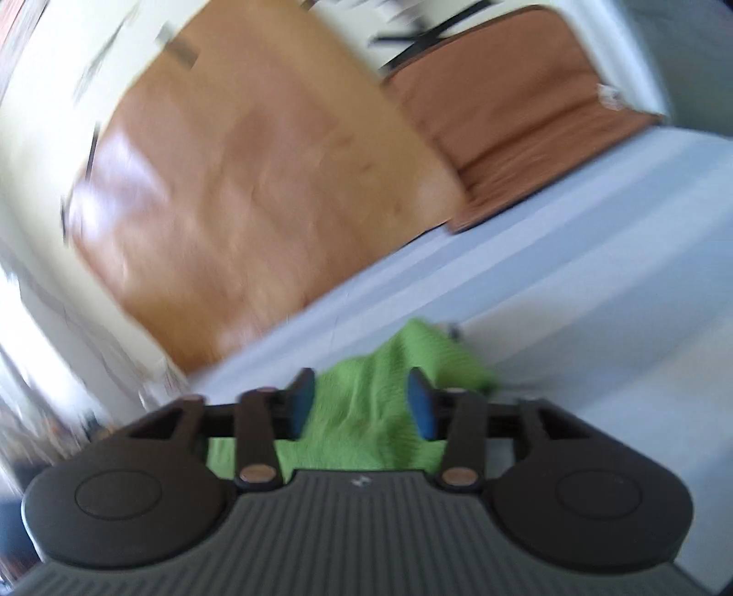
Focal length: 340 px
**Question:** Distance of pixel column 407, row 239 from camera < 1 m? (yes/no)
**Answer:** Yes

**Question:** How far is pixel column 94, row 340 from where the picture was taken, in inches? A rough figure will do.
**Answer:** 28 in

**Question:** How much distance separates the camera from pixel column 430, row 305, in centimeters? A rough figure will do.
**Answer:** 36 cm

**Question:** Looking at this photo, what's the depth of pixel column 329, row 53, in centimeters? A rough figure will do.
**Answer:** 36 cm

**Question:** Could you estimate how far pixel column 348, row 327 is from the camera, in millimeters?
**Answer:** 447 mm

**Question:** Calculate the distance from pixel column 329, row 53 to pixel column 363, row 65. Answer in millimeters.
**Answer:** 50 mm

